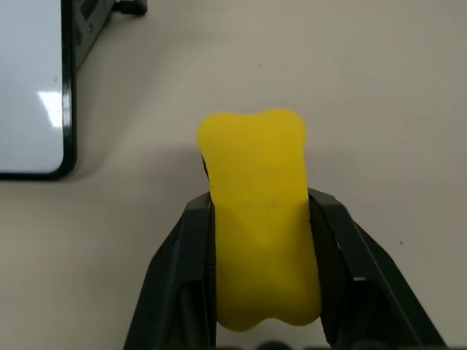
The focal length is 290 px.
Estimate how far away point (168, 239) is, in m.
0.071
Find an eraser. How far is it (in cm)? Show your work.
Location: (258, 219)
Opposite edges: (249, 114), (268, 317)
Size in the image = sqrt((268 - 249)^2 + (317 - 114)^2) = 204 px
Real size: about 6.1 cm
Depth = focal length * real size / size in the image = 290 * 6.1 / 204 = 8.7 cm
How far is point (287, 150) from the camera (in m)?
0.092
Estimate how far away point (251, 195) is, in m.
0.087
